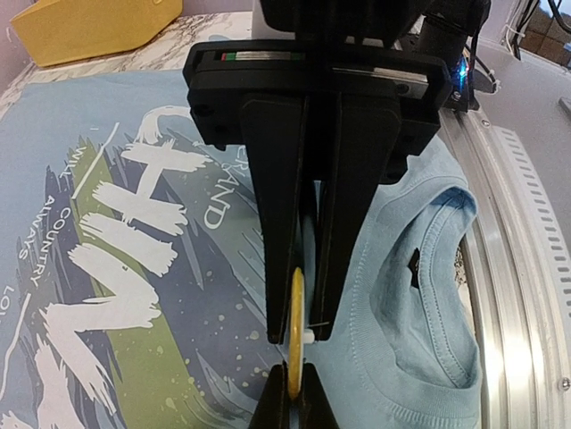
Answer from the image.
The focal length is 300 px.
Operator: From the camera's point of view, is the metal rail @ <508, 268> or the spot at <508, 200> farther away?
Robot: spot at <508, 200>
Operator: From the camera's point of view, is the yellow brooch @ <294, 366> or the light blue T-shirt @ <107, 295> farther away?
Robot: light blue T-shirt
Operator: From the camera's point of view, is the spot at <400, 257> or the collar @ <357, 375> farther away?
Robot: spot at <400, 257>
Operator: From the camera's point of view, is the spot at <235, 112> or the spot at <94, 131> farther away?
Robot: spot at <94, 131>
Operator: From the camera's point of view, is the spot at <533, 131> or the spot at <385, 260> farther away?
Robot: spot at <533, 131>
Operator: Depth reading at the spot at <532, 194>, in inches? Number only.
Robot: 9.2
